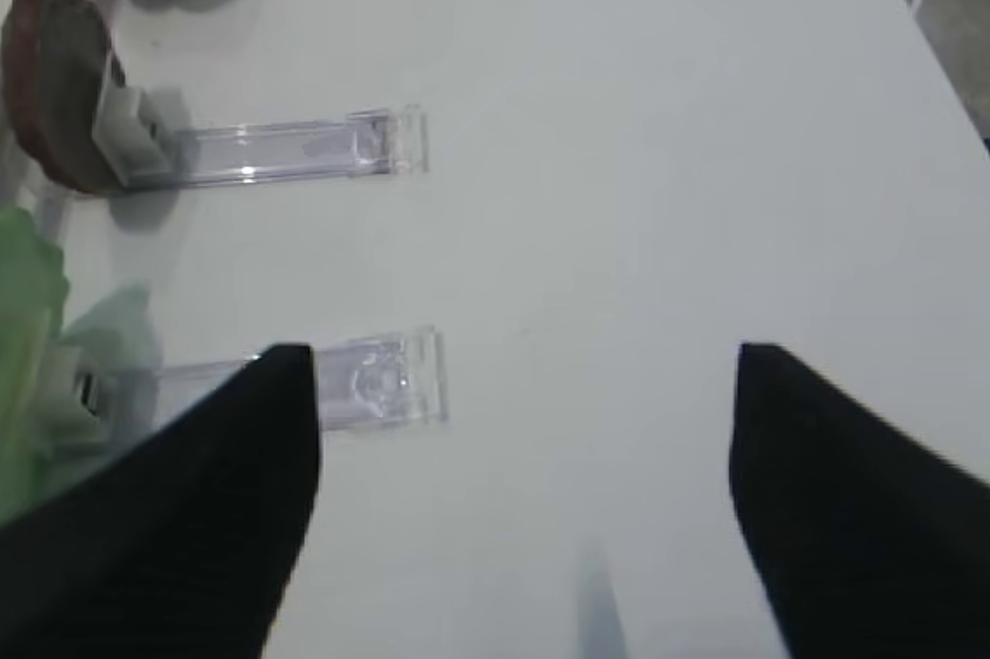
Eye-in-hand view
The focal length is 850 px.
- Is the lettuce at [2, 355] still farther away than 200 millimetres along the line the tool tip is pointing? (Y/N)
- N.
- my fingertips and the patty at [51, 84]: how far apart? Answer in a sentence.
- I'd put it at 291 millimetres.
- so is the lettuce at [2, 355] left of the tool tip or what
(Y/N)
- Y.
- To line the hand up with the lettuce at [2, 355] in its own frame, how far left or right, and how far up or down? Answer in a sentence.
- Go 172 millimetres to the left and 77 millimetres down.
